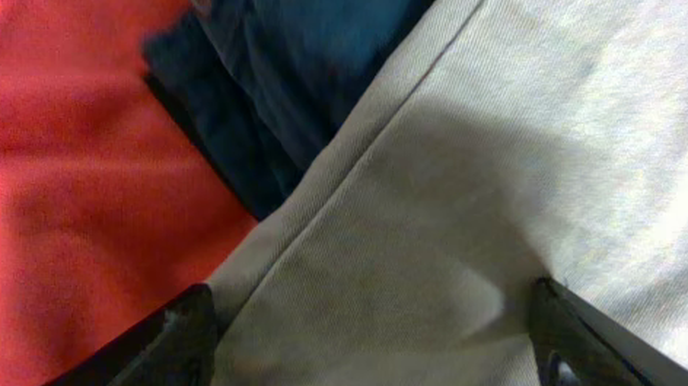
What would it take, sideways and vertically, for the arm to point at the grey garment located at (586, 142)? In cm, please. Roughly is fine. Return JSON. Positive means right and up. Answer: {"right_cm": 4, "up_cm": 3}
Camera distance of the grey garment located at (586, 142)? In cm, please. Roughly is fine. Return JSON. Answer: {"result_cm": 9}
